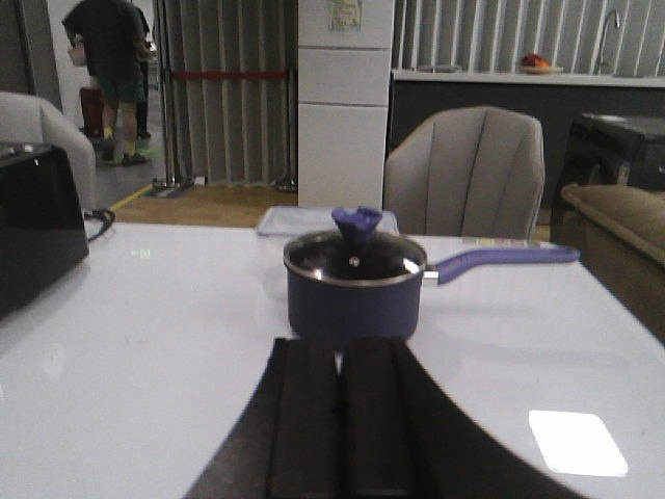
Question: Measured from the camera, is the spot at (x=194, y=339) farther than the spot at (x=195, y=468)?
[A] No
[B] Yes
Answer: B

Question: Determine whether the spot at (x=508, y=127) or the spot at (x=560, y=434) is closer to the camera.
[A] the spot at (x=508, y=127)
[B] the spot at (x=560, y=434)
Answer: B

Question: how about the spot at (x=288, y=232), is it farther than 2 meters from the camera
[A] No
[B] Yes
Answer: A

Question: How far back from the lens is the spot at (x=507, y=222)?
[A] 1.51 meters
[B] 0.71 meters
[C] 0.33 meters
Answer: A

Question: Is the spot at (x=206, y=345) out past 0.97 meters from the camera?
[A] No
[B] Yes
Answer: A

